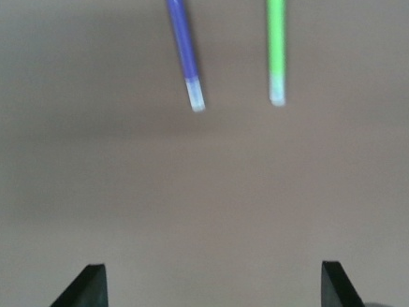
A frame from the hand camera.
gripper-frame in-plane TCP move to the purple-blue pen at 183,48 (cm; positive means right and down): -5.0, -13.3
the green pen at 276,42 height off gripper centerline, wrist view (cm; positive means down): -13.8
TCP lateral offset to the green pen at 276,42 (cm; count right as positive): +5.1
